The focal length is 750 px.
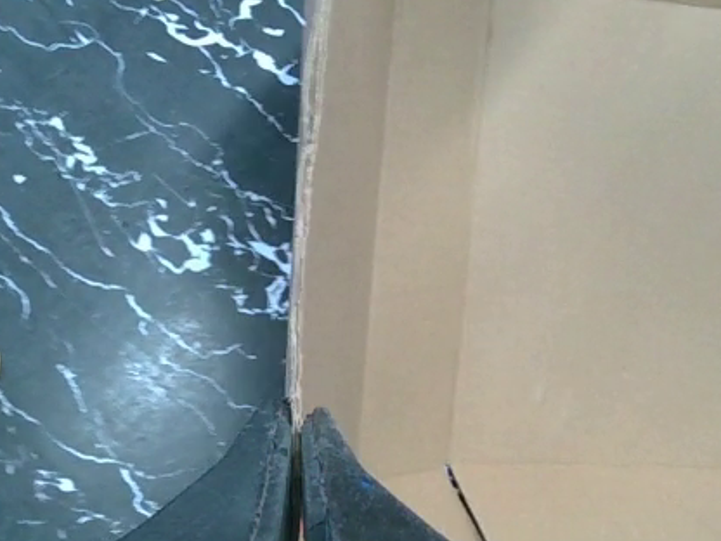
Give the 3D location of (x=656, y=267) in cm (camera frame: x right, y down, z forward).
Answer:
(15.7, -0.1, 41.4)

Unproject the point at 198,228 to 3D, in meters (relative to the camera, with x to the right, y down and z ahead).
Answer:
(-0.089, -0.023, 0.405)

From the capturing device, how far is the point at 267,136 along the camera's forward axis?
16.80 inches

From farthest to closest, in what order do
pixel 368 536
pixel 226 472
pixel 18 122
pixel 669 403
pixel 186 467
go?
pixel 669 403 > pixel 18 122 > pixel 186 467 > pixel 226 472 > pixel 368 536

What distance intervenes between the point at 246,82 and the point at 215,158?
50 mm

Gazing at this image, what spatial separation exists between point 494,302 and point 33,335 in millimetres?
245

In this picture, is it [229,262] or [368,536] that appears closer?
[368,536]

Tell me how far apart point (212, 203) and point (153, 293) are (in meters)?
0.060

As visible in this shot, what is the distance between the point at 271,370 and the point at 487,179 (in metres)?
0.156

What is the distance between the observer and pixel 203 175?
1.356 ft

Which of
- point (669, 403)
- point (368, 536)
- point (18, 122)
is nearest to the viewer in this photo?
point (368, 536)

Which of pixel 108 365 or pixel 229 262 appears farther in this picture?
pixel 229 262

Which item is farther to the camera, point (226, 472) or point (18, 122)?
point (18, 122)

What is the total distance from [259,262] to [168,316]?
0.057m

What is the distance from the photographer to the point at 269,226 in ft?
1.360

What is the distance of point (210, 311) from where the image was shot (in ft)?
1.298

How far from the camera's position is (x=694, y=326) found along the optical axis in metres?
0.418

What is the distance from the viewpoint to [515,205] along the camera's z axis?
41.6 cm

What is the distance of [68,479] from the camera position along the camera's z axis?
35.8cm

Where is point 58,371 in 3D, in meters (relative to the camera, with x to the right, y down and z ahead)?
(-0.155, 0.052, 0.370)

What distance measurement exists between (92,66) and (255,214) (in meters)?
0.122

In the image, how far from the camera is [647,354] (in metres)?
0.420

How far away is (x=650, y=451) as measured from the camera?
426mm
